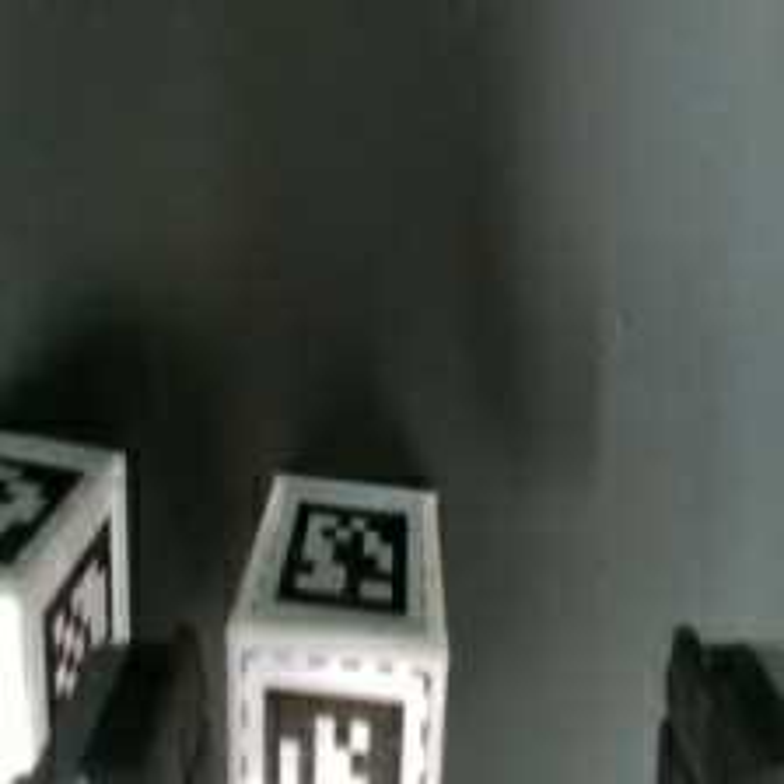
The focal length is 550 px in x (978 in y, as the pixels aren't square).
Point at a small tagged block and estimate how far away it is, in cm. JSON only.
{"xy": [337, 635], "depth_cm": 7.8}
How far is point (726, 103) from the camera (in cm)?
9.5
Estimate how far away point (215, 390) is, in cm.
10.3
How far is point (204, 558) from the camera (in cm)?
10.9
